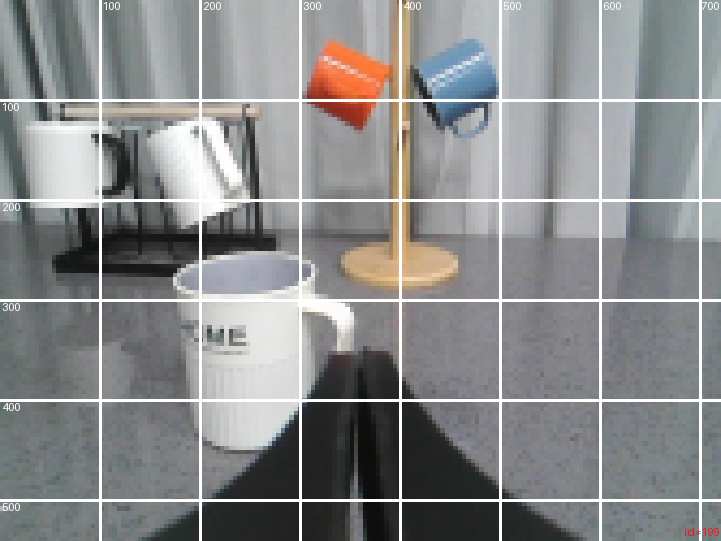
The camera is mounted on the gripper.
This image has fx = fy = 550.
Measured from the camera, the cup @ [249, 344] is 298 millimeters away.
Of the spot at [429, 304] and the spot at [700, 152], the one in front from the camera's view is the spot at [429, 304].
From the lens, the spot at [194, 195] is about 567 millimeters away.
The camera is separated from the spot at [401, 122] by 572 millimeters.
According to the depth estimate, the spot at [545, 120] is 719 millimeters from the camera.
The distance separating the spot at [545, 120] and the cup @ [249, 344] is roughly 564 millimeters.
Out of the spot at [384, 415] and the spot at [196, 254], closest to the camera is the spot at [384, 415].
